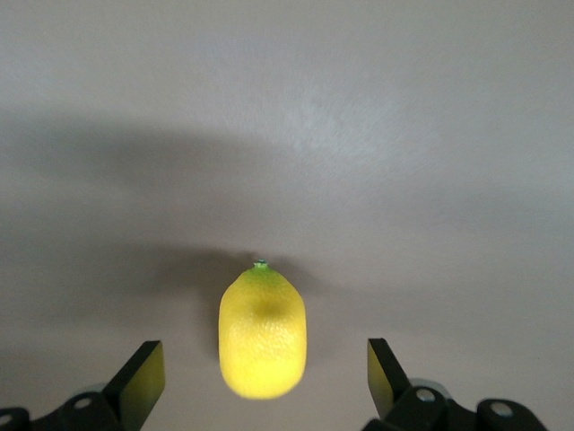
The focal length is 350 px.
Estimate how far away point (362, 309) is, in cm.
26.4
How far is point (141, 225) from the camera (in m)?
0.232
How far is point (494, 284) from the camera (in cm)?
27.2
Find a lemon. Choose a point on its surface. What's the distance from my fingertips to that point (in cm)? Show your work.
Where the fingertips would meet: pixel (266, 343), depth ~ 16.4 cm
Lemon: pixel (262, 309), depth ~ 19.9 cm
Forward = object depth - fingertip depth = 19.9 - 16.4 = 3.5 cm
Right of the fingertips ~ -0.5 cm
Down from the fingertips ~ -0.7 cm
Straight-line distance = sqrt(forward**2 + right**2 + down**2) = sqrt(3.5**2 + (-0.5)**2 + (-0.7)**2) = 3.6 cm
